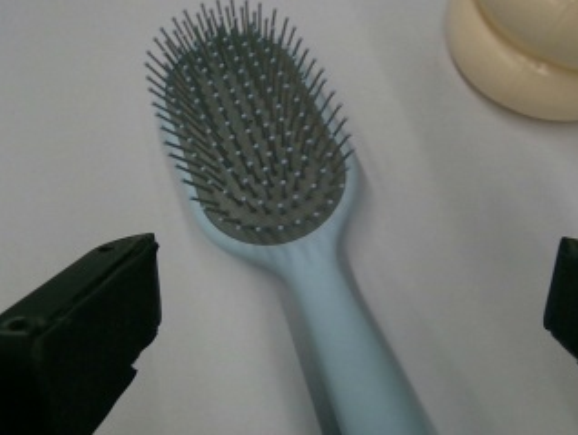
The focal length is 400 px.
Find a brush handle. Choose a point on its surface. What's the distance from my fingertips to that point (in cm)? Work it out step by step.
Where the fingertips would meet: at (343, 239), depth ~ 11.2 cm
Brush handle: at (378, 410), depth ~ 13.5 cm
Ahead = object depth - fingertip depth = 13.5 - 11.2 = 2.3 cm
Right of the fingertips ~ 1.4 cm
Down from the fingertips ~ 6.0 cm
Distance = sqrt(ahead**2 + right**2 + down**2) = sqrt(2.3**2 + 1.4**2 + 6.0**2) = 6.6 cm
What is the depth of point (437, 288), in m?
0.163
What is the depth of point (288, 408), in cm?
14.8
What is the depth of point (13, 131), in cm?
19.4
